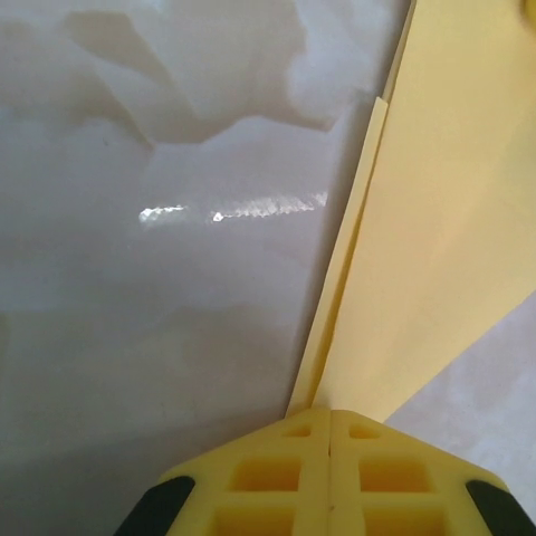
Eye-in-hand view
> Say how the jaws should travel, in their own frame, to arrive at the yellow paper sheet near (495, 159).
right 4.3 centimeters, up 4.8 centimeters and forward 4.8 centimeters
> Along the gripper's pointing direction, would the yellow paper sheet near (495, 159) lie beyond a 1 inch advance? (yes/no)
yes
